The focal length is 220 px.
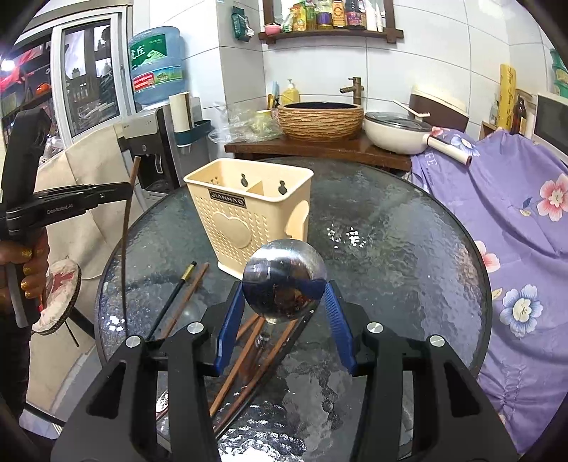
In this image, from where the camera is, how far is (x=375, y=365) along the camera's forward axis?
0.180 ft

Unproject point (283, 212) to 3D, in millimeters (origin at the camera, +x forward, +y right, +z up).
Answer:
(196, 0, 16)

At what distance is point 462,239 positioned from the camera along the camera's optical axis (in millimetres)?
340

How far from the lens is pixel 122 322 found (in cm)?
25.0

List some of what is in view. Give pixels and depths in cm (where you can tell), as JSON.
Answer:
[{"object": "round glass table", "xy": [408, 256]}, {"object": "cream two-compartment utensil holder", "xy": [248, 213], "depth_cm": 21.3}, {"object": "steel spoon", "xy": [284, 280], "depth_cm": 11.8}]

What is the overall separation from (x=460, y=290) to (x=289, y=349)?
0.915 feet

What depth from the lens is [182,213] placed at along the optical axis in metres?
0.48

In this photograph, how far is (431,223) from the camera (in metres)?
0.39

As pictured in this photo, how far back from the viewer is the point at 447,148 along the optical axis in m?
0.55

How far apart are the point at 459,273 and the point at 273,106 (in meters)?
1.19

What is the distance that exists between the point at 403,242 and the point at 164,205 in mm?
567

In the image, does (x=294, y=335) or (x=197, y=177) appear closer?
(x=294, y=335)

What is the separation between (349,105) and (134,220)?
1.29 metres

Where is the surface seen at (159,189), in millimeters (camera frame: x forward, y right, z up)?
(984, -636, 206)

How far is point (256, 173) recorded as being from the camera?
0.27 metres

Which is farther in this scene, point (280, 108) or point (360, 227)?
point (280, 108)

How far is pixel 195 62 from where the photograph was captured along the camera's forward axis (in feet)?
2.49

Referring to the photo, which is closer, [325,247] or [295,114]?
[325,247]
